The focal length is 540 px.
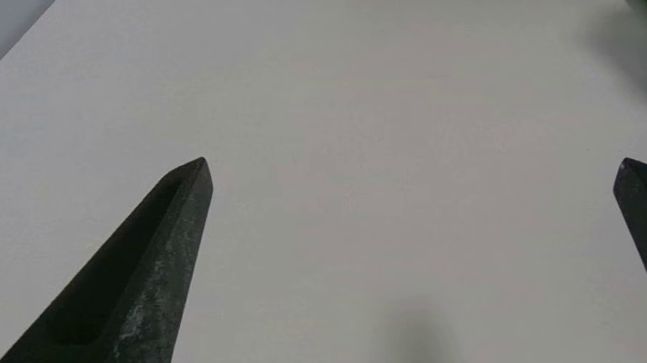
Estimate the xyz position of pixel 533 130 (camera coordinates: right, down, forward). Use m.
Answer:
(0.109, -0.026, 0.273)

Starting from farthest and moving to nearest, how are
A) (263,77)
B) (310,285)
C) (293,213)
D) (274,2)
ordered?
(274,2), (263,77), (293,213), (310,285)

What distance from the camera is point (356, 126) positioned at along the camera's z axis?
0.287 metres

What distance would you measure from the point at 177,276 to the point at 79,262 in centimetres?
15.9

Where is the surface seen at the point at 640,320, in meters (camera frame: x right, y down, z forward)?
(0.119, 0.052, 0.192)

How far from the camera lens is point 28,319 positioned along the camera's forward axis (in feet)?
0.717

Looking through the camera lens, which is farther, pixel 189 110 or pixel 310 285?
pixel 189 110

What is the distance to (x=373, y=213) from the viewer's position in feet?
0.794

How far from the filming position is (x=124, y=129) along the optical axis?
300 mm

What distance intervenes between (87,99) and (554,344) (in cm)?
27.8

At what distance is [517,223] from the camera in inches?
9.07

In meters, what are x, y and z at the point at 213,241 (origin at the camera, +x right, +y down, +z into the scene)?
(-0.047, 0.026, 0.239)

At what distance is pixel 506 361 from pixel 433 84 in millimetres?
171

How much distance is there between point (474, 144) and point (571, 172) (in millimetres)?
48

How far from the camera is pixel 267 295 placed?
8.53 inches

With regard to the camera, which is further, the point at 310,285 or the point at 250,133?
the point at 250,133

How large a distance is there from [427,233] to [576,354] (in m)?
0.075

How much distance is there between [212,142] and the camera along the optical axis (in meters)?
0.287

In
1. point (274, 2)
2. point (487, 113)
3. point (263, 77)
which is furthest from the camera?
point (274, 2)

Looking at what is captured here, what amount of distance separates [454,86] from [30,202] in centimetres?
22.5

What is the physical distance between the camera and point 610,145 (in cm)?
26.0

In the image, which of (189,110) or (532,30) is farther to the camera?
(532,30)

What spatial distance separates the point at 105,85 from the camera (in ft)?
1.094
